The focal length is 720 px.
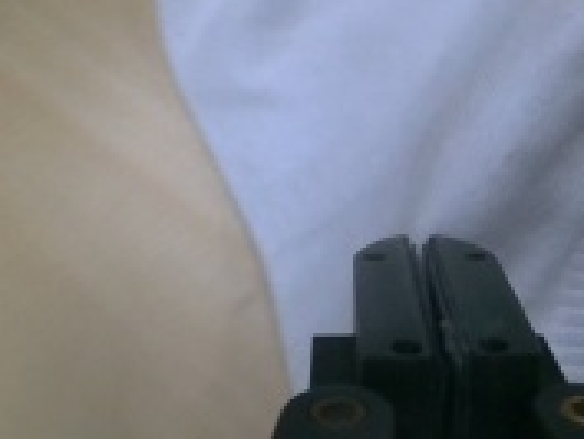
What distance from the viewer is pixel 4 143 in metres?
0.175

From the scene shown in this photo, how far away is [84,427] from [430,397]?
100 mm

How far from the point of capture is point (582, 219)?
0.470ft

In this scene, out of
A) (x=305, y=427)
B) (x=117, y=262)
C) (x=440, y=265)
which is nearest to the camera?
(x=305, y=427)

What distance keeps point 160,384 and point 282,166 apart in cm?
5.4

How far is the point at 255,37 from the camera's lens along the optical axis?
0.170m

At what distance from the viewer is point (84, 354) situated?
15.8 centimetres

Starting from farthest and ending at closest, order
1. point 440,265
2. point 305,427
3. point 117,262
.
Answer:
point 117,262 > point 440,265 > point 305,427

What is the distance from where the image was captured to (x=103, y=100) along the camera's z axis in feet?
0.570

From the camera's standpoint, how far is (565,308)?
0.139 meters

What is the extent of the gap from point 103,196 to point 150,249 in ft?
0.056

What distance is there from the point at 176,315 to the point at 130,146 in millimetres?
41

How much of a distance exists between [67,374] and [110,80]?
0.225ft

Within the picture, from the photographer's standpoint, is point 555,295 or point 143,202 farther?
point 143,202

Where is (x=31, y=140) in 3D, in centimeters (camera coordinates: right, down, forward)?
(-6.0, -1.8, 17.4)

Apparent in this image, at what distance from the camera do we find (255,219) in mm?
156

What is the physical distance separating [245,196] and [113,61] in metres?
0.049

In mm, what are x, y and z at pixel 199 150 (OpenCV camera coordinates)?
(-21, -16, 167)

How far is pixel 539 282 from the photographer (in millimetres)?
138

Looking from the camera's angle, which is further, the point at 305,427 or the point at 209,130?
the point at 209,130

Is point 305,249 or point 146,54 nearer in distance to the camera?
point 305,249

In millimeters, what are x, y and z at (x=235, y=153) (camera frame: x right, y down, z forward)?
(-12, -15, 163)

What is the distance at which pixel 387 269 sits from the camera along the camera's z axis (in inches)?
3.70
